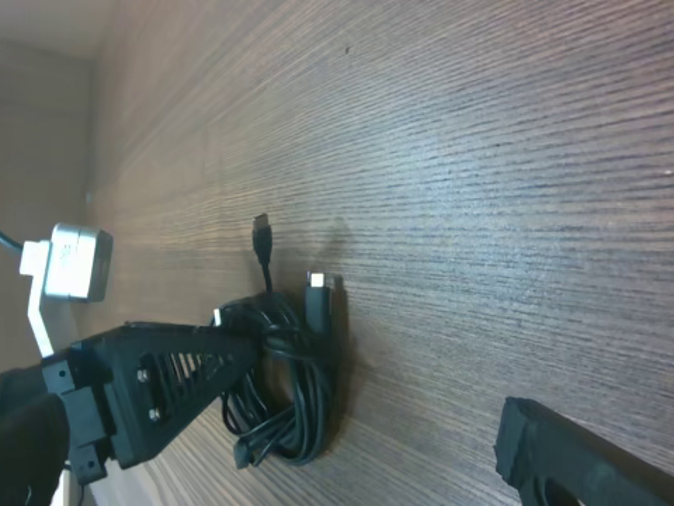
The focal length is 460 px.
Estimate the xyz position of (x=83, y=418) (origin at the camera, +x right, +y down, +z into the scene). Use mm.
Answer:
(-119, 78, 202)

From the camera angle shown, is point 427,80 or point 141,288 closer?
point 427,80

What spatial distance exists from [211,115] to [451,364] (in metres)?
0.28

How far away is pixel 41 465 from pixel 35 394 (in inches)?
6.88

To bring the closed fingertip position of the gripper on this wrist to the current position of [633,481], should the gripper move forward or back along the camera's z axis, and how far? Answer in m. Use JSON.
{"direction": "back", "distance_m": 0.028}

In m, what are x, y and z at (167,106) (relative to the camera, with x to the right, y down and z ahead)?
(-0.175, -0.152, 0.455)

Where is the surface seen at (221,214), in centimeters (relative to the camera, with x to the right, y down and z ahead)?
(-8.9, -3.0, 34.1)

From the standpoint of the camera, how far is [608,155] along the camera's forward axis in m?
0.14

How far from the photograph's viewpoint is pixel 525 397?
0.15m

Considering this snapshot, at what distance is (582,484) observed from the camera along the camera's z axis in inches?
3.00

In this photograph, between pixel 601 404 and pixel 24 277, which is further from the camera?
pixel 24 277

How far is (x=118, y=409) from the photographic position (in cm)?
20.8

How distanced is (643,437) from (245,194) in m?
0.25

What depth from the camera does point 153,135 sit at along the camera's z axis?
19.43 inches

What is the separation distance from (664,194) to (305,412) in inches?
6.77

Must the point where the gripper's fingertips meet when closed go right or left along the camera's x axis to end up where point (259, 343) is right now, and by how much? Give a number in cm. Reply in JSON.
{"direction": "left", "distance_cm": 3.4}

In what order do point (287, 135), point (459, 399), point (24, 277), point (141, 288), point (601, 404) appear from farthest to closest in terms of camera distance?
point (24, 277)
point (141, 288)
point (287, 135)
point (459, 399)
point (601, 404)

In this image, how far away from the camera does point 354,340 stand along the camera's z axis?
0.22 m

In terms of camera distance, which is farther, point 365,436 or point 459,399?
point 365,436

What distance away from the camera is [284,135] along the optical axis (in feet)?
0.90

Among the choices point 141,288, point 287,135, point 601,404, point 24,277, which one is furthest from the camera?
point 24,277

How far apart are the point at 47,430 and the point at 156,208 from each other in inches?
16.74

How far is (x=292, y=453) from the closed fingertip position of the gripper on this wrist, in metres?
0.16

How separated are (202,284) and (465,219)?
251mm

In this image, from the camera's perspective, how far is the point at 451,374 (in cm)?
17.5

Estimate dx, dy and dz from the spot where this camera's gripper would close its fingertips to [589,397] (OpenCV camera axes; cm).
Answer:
(8.2, 0.7, 4.4)

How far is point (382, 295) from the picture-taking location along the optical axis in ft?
0.67
